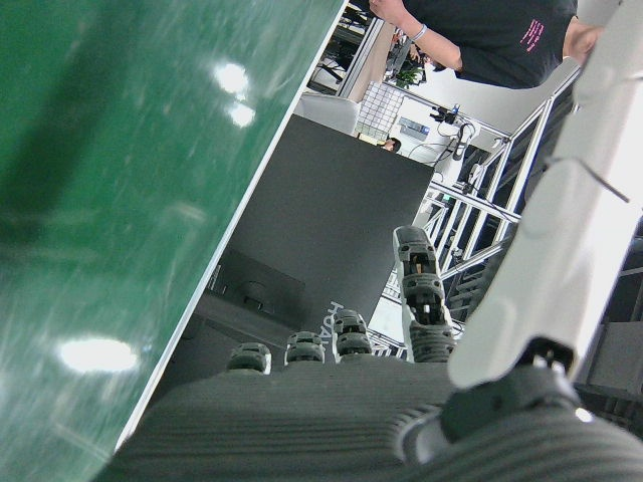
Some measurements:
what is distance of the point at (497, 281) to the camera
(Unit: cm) 7.6cm
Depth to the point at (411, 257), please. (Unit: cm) 21.0cm
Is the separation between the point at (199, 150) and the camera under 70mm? no
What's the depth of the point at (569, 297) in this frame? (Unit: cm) 6.8cm
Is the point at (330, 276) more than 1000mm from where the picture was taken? no
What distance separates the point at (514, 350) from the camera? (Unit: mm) 70mm
